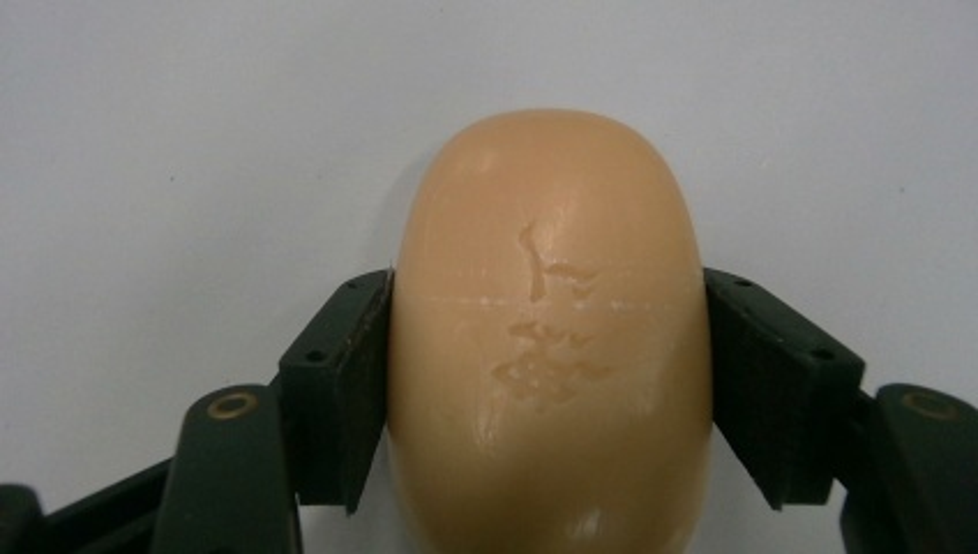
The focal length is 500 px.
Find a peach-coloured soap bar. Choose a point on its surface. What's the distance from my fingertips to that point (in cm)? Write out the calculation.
Where the fingertips would meet: pixel (531, 310), depth: about 11.4 cm
Peach-coloured soap bar: pixel (547, 375), depth: about 7.3 cm
Ahead = object depth - fingertip depth = 7.3 - 11.4 = -4.1 cm
Right of the fingertips: about -0.1 cm
Down from the fingertips: about 0.7 cm
Total distance = sqrt(ahead^2 + right^2 + down^2) = sqrt((-4.1)^2 + (-0.1)^2 + 0.7^2) = 4.2 cm
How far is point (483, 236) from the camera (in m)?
0.08
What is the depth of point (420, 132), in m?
0.12
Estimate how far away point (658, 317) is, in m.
0.08
